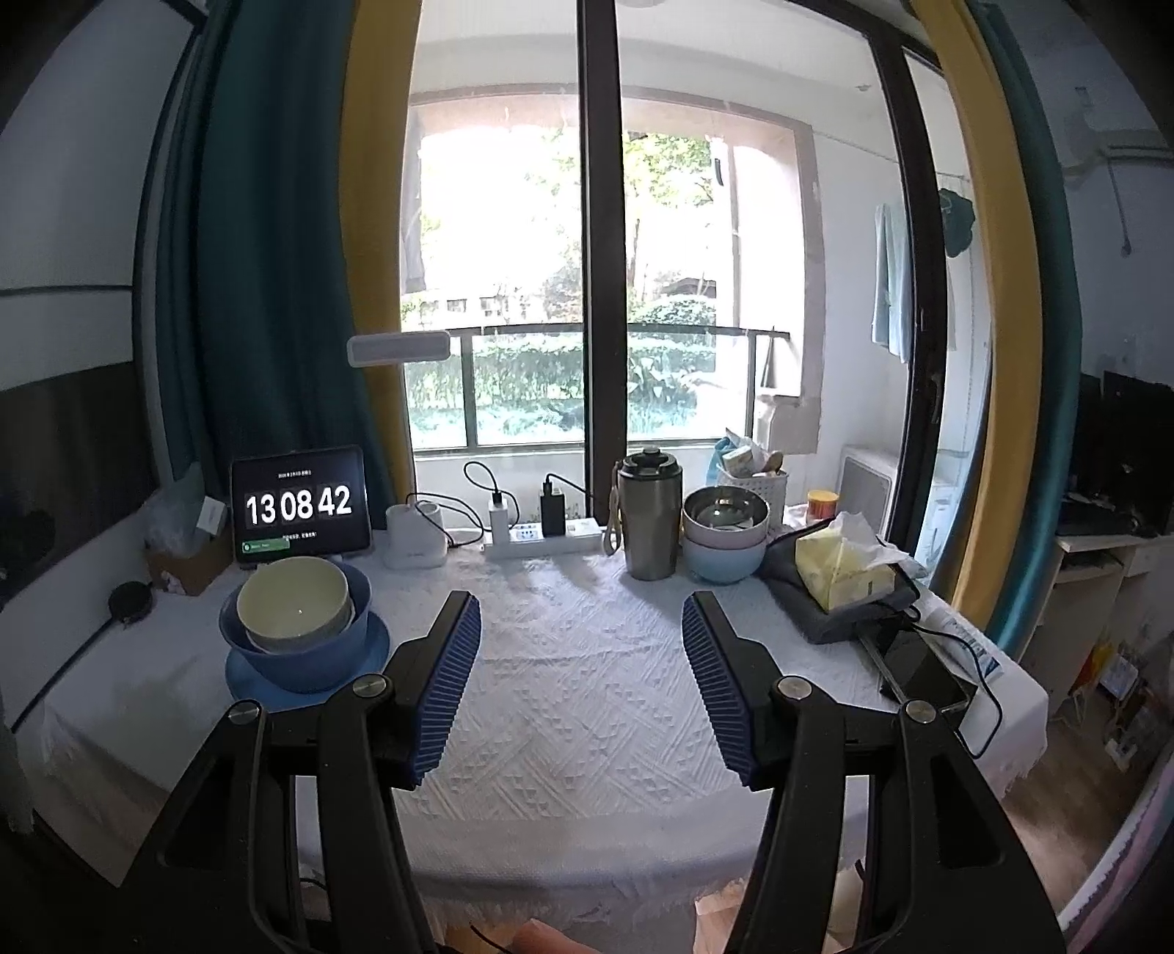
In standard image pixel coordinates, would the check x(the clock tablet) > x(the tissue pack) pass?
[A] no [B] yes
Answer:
[A] no
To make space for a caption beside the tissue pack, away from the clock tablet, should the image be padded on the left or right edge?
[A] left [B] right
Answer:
[B] right
